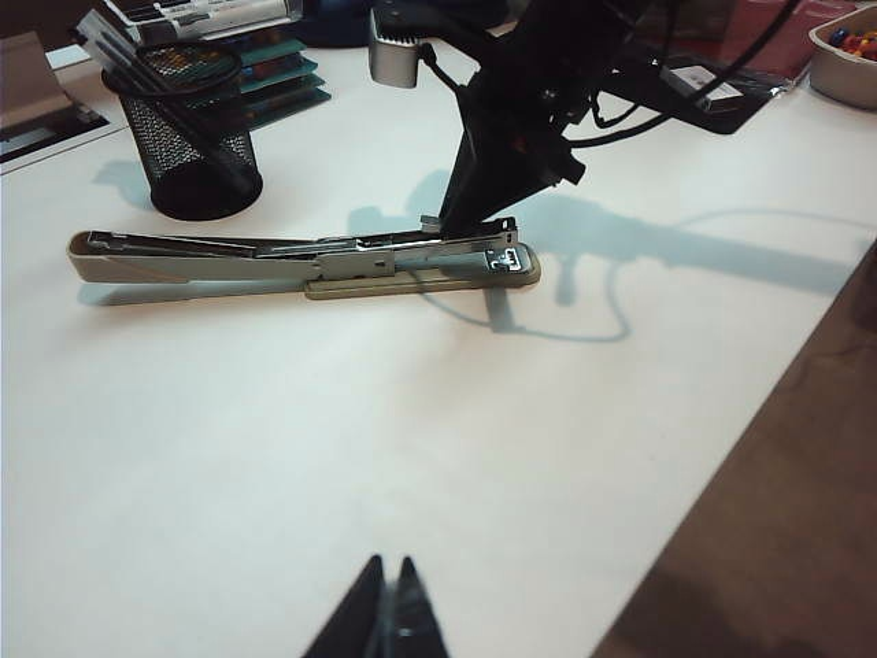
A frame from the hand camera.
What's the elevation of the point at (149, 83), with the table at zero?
~8.7 cm
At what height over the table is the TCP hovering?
~19.0 cm
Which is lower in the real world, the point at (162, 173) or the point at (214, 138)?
the point at (162, 173)
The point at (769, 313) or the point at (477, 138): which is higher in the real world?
the point at (477, 138)
